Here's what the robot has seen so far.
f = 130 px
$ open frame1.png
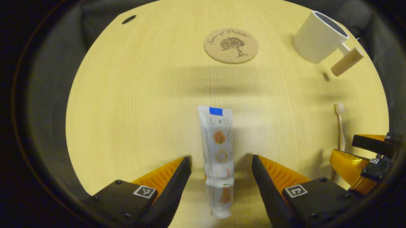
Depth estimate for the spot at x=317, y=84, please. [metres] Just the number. 0.165
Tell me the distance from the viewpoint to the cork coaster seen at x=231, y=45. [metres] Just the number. 0.200
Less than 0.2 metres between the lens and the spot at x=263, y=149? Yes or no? yes
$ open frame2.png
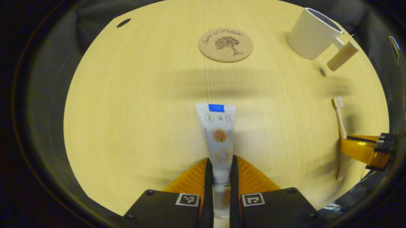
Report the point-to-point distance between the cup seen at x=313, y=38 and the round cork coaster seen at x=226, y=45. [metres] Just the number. 0.170
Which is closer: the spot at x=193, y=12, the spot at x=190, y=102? spot at x=190, y=102
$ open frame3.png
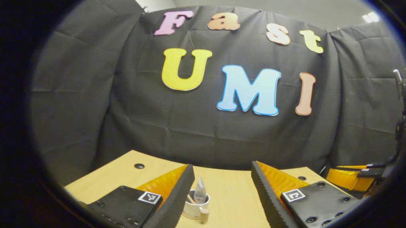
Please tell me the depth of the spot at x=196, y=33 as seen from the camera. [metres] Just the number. 0.804
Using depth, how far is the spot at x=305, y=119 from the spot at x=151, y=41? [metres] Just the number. 1.384
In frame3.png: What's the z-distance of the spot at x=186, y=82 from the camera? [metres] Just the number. 0.837
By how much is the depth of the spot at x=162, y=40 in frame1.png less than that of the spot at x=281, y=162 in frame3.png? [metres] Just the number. 0.526
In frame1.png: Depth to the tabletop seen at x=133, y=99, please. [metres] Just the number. 0.197
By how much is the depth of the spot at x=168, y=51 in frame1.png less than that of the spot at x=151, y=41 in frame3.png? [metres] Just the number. 0.636
